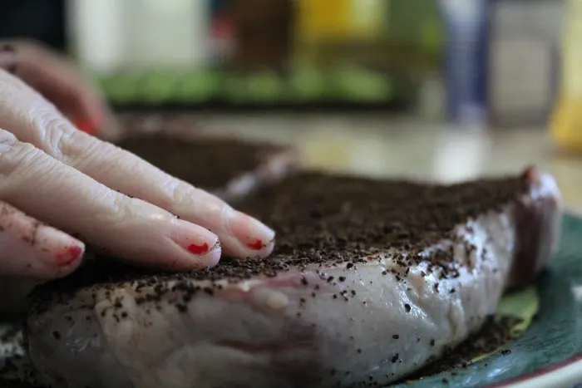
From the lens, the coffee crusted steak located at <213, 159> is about 466 mm away.
